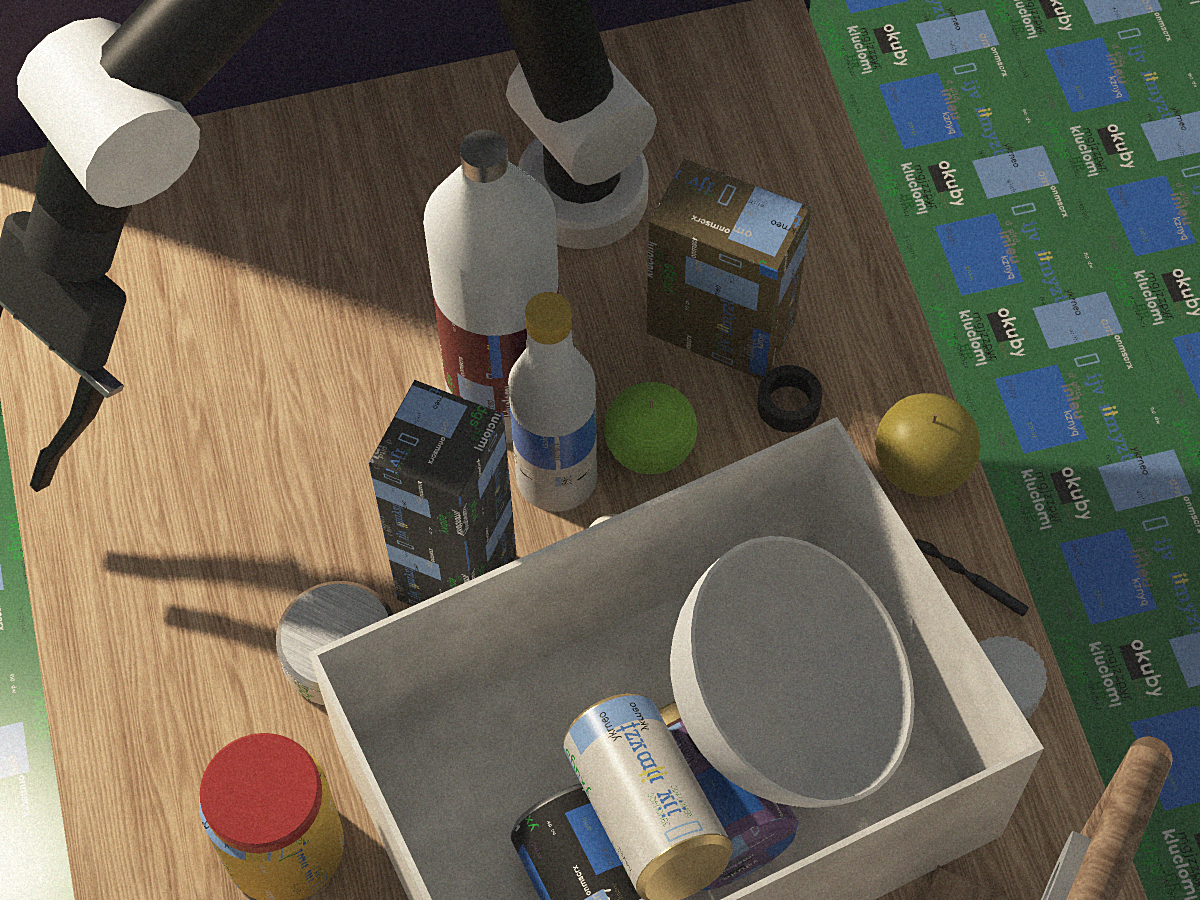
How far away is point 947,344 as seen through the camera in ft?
8.78

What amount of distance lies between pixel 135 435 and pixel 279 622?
210 millimetres

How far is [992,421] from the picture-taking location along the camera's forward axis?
2.63 m

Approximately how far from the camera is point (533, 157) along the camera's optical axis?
1.74 meters

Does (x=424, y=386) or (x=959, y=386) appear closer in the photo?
(x=424, y=386)

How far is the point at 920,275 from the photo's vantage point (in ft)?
8.94

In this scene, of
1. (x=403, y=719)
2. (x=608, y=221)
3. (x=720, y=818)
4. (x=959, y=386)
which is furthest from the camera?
(x=959, y=386)

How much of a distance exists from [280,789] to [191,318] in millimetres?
453

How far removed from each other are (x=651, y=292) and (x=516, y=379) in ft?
0.60

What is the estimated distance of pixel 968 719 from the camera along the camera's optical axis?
57.46 inches

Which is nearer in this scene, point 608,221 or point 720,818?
point 720,818

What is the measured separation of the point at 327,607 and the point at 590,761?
0.842 feet

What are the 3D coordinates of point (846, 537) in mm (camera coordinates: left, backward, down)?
(-172, -1546, 61)

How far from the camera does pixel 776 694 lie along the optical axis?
1482 mm

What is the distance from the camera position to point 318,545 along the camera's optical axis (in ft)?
5.30

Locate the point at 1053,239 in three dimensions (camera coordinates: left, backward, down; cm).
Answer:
(-56.3, -274.8, -26.1)

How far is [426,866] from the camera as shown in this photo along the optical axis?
4.918ft
